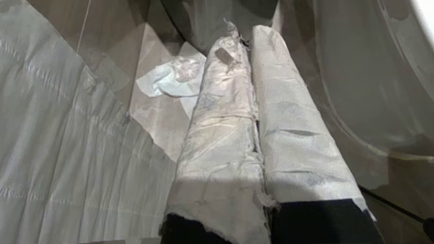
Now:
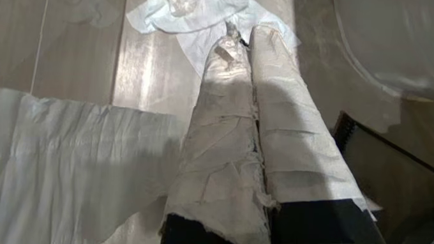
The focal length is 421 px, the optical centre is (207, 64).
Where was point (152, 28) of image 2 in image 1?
[158, 92]
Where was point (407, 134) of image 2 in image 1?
[394, 190]
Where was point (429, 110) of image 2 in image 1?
[413, 168]
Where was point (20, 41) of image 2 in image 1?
hidden
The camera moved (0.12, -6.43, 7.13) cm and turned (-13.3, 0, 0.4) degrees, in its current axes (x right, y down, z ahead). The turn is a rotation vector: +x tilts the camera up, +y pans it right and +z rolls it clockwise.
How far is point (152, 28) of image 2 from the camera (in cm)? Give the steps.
In image 1: (158, 92)
Lens distortion: small
With the camera's turn undone = (158, 92) rotated by (13.3, 0, -0.4) degrees = (157, -6)
Shift in y = -6 − 28 = -34 px
Pixels from centre = -6 − 64 = -70 px
Depth = (focal length × move down − pixels from centre × move ahead) ÷ shift = (421 × (-6.43) − (-70) × 7.13) ÷ (-34) = (-2707.03 − (-499.1)) ÷ (-34) = -2207.93 ÷ (-34) = 64.9 cm
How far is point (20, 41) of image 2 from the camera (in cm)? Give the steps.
In image 1: hidden, so can't triangulate
Estimated depth ≈ 35.7 cm
